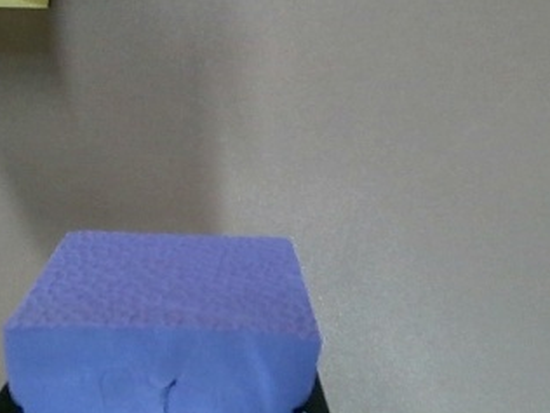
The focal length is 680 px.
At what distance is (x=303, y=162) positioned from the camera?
0.25 meters

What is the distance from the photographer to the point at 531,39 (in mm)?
248

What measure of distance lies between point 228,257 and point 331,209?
0.331 feet

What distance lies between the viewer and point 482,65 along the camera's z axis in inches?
9.78

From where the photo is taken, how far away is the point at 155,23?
0.756ft

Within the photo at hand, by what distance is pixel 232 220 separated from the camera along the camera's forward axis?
0.820ft

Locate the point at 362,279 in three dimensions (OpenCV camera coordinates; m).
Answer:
(0.032, 0.027, 0.261)

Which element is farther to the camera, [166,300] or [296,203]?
[296,203]

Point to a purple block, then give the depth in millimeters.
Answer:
(162, 358), 126 millimeters

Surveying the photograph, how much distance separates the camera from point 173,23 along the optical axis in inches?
9.11

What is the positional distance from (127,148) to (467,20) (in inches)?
5.12

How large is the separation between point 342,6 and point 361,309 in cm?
11.3

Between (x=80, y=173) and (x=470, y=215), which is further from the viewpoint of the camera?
(x=470, y=215)

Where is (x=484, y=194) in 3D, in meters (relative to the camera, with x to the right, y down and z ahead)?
(0.077, -0.005, 0.259)

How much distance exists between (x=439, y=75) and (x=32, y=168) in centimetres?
15.1

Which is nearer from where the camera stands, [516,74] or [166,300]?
[166,300]

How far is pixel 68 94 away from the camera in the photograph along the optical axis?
23.2 cm

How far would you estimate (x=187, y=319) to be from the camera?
0.421 ft
